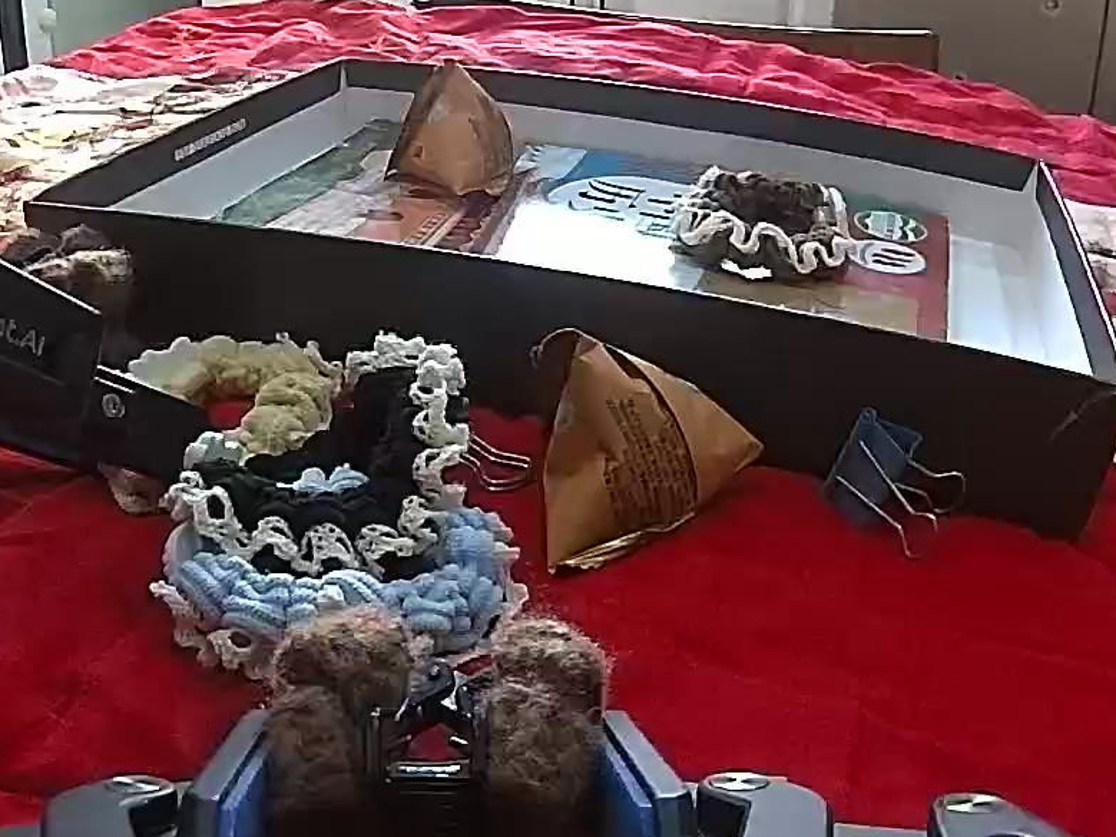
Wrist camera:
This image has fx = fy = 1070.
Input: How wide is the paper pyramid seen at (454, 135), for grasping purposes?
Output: About 0.045 m.
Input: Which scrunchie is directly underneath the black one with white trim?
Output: The light blue scrunchie is under the black one.
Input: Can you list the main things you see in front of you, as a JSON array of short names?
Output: ["open black box", "brown paper pyramid in the box", "brown scrunchie with white trim", "brown paper pyramid on the cloth", "blue binder clip", "yellow scrunchie", "black scrunchie with white trim", "light blue scrunchie", "red cloth", "gripper jaws with fuzzy brown pads"]
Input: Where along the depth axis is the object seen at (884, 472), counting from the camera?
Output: That's 0.229 m.
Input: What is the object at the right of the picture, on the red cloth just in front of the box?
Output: It is a dark blue binder clip with silver wire handles.
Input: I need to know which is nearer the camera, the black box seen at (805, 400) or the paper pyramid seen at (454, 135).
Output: Looks like the black box.
